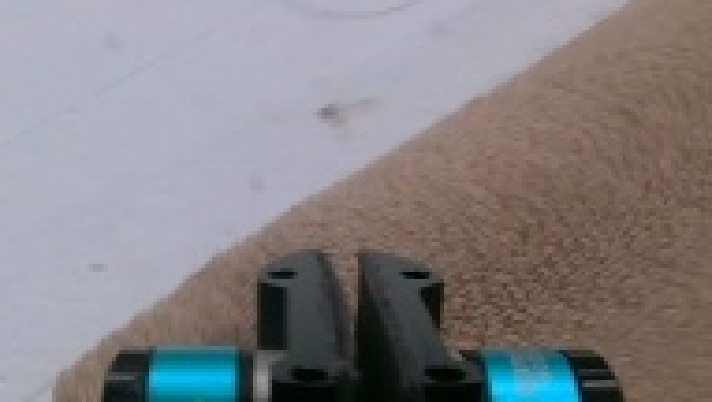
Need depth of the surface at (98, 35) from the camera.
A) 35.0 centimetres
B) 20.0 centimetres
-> B) 20.0 centimetres
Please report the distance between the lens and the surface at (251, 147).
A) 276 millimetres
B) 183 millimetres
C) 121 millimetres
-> B) 183 millimetres
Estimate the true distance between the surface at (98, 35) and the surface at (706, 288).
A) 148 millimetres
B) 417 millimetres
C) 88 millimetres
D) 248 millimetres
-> A) 148 millimetres
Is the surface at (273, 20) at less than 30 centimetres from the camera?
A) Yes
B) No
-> A) Yes
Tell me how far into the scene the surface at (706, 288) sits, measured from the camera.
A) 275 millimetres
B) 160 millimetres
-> B) 160 millimetres
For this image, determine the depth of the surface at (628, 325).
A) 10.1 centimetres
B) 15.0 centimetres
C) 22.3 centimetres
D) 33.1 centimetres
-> B) 15.0 centimetres
